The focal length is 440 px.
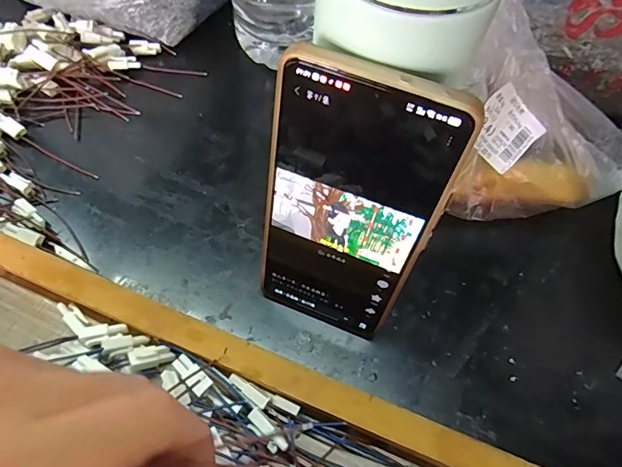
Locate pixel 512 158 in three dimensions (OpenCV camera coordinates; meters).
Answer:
(0.130, -0.048, 0.281)

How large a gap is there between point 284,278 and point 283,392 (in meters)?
0.065

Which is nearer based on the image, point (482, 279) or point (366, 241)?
point (366, 241)

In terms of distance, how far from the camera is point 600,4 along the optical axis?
329 mm

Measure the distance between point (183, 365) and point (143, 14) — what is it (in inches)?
11.96

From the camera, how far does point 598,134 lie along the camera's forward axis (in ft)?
0.982

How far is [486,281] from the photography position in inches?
11.93

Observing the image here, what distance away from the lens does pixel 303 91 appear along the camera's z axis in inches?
6.73

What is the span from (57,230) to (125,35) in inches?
8.20

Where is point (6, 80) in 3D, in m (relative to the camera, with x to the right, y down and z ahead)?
(-0.247, -0.125, 0.356)

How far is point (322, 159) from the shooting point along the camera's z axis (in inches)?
12.95

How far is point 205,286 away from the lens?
28.9cm

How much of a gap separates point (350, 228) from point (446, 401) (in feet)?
0.423

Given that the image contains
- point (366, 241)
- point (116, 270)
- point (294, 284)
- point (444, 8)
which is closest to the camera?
point (444, 8)

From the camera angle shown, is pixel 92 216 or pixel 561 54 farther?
pixel 561 54

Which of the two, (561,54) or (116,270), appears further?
(561,54)

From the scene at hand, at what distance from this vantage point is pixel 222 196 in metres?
0.327

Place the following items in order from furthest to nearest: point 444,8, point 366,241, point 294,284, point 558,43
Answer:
point 558,43 > point 294,284 > point 366,241 > point 444,8

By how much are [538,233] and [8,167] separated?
396 millimetres

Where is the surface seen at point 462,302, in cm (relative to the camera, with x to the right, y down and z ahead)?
(10.2, 4.7, 29.4)

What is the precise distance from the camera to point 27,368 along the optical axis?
138 mm

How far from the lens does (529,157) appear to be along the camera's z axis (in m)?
0.284

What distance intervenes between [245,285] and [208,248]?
0.038 m
